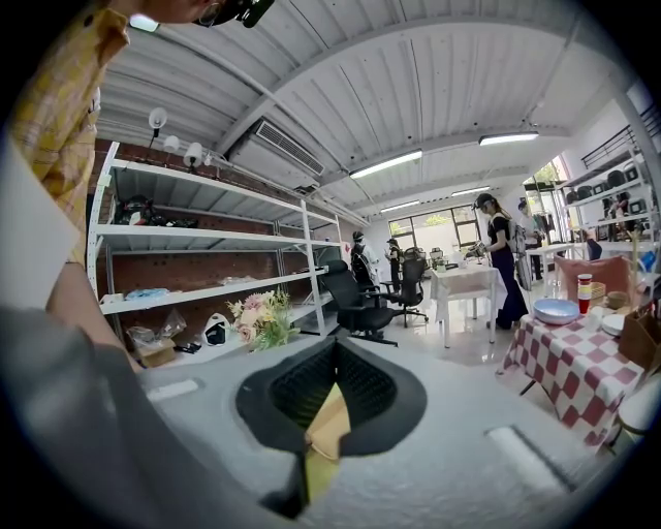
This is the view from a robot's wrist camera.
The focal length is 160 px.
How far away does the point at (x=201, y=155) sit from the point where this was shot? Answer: Around 1.0 m
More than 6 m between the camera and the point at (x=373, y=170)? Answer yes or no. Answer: No
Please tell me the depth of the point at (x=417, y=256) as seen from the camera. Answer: Around 2.2 m
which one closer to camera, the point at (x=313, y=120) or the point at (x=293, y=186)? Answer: The point at (x=313, y=120)
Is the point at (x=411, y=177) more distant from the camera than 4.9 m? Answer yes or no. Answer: No
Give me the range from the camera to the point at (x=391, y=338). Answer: Around 2.0 m
